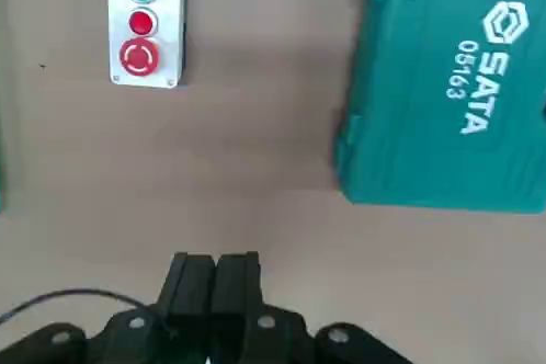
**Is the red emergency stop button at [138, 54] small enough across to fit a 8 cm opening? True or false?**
True.

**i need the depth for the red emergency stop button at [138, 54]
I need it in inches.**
16.6 in.

